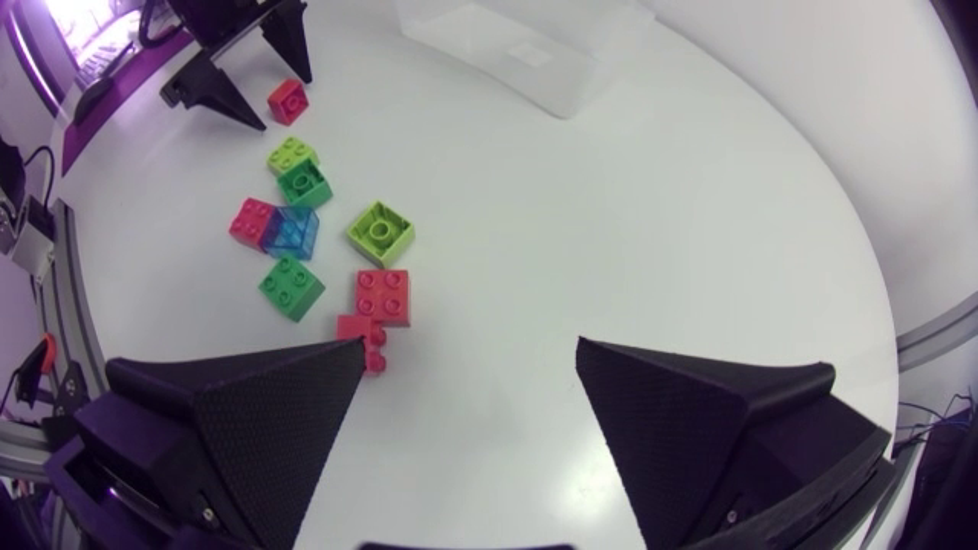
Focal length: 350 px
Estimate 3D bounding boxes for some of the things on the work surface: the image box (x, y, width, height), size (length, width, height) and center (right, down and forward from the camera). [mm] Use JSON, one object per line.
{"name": "green toy brick", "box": [260, 255, 65, 67], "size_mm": [34, 31, 22], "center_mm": [-127, 11, 200]}
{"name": "blue translucent toy brick", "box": [261, 206, 58, 54], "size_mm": [44, 34, 22], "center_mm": [-137, -26, 212]}
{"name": "green toy brick", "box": [347, 202, 69, 67], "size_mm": [37, 35, 22], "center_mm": [-70, -24, 220]}
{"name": "green toy brick", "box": [278, 159, 55, 49], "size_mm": [39, 33, 22], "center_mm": [-136, -63, 226]}

